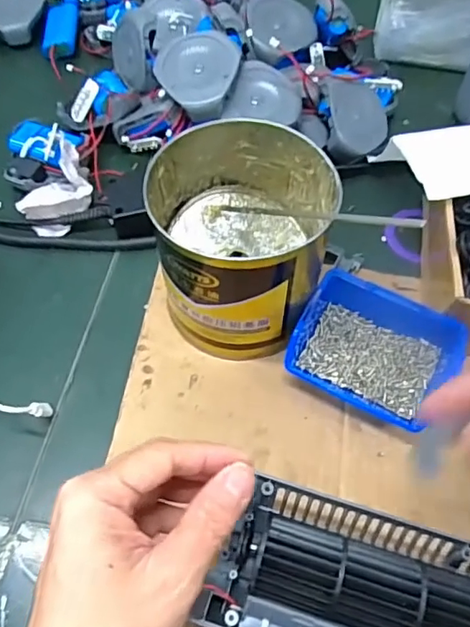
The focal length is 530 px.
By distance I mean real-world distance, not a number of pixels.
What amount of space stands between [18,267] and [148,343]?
14.0 centimetres

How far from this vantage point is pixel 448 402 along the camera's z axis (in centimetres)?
23.3

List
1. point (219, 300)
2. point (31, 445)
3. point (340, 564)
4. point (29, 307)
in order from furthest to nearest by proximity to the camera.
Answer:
point (29, 307) → point (31, 445) → point (219, 300) → point (340, 564)

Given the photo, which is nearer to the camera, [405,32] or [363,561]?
[363,561]

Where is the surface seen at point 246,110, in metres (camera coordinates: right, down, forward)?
(0.011, -0.183, 0.485)

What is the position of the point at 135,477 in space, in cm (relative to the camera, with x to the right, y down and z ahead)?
(-4.2, 7.0, 22.5)

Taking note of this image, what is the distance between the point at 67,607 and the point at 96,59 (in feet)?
1.807

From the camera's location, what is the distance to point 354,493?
36.0 cm

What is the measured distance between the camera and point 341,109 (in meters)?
0.486

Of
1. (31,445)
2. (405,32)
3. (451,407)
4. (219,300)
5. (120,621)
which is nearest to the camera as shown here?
(120,621)

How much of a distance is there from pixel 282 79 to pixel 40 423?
364mm

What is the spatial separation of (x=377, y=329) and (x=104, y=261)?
0.768 ft

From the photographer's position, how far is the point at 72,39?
58.3cm

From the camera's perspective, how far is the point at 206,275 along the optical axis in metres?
0.325

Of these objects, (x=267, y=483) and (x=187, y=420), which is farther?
(x=187, y=420)

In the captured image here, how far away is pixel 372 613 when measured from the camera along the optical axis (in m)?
0.273

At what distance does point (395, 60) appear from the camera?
587 mm

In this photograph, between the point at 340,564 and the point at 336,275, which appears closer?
the point at 340,564

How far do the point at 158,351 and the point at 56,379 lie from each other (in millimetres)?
78

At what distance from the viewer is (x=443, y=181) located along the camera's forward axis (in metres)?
0.399

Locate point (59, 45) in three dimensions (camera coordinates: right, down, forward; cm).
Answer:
(-18.4, -28.0, 56.9)

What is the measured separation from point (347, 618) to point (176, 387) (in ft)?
0.620

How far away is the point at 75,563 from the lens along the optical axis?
0.206 meters
